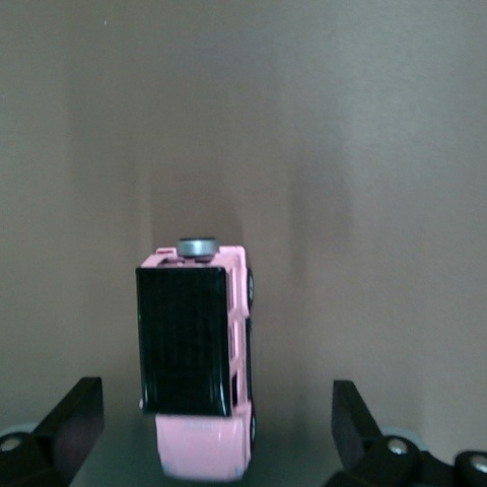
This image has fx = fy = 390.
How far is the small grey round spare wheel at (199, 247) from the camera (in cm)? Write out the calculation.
Actual size: about 2.0 cm
Edge pixels: (176, 249), (218, 247)
Apparent size = sqrt((218 - 176)^2 + (249 - 247)^2) = 42 px
Distance from the camera = focal length * actual size / apparent size = 390 * 2.0 / 42 = 18.6 cm
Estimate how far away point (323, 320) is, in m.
0.220
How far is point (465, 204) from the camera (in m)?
0.207
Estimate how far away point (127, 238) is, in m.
0.233
